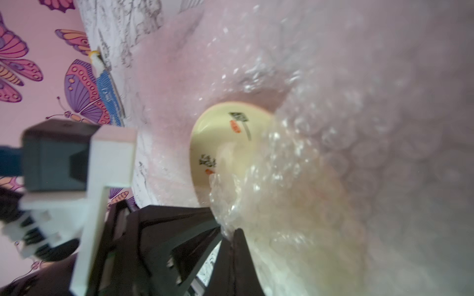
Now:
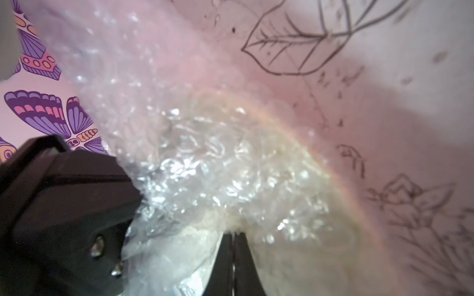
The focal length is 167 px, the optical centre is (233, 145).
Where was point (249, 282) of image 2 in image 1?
on the gripper
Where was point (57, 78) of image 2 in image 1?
hidden
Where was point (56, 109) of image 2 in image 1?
hidden
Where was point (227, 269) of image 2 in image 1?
on the gripper
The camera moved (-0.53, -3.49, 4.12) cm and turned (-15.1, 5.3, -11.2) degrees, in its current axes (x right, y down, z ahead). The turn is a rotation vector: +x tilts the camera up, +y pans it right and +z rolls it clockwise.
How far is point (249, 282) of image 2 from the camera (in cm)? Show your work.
Same point in image 1: it moves with the camera, so can't triangulate
Depth ≈ 6.1 cm
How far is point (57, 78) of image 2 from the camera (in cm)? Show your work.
Same point in image 1: hidden, so can't triangulate
Depth ≈ 44.0 cm
